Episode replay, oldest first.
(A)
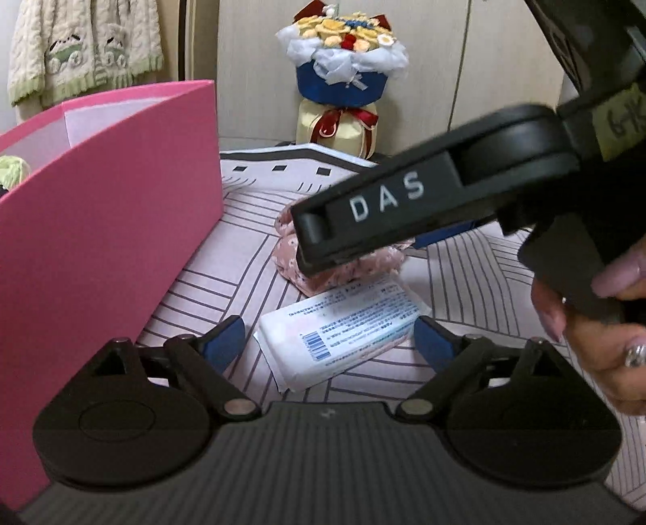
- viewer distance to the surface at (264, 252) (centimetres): 22
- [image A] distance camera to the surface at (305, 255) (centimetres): 9
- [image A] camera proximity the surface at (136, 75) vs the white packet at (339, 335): white packet at (339, 335)
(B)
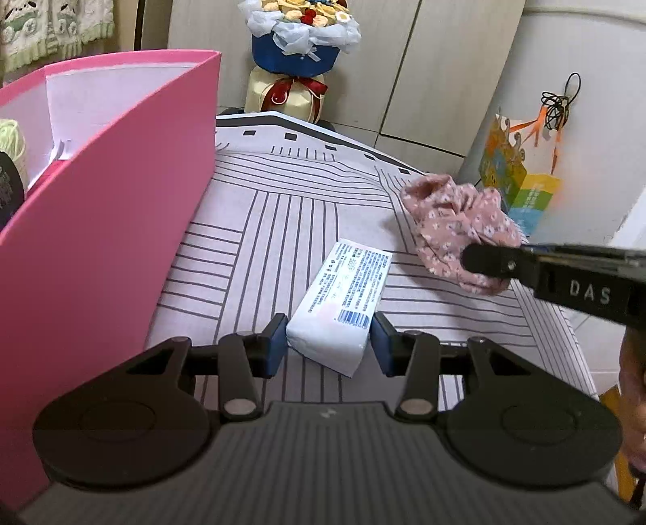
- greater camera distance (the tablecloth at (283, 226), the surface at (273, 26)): surface at (273, 26)
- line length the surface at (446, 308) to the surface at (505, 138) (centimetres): 60
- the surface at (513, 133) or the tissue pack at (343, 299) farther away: surface at (513, 133)
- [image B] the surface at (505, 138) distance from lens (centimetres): 60
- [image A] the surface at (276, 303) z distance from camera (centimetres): 19
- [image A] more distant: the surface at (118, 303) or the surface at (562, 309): surface at (118, 303)
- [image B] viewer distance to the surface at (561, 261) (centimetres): 10
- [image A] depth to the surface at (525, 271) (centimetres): 24
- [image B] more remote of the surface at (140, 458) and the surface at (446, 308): surface at (446, 308)
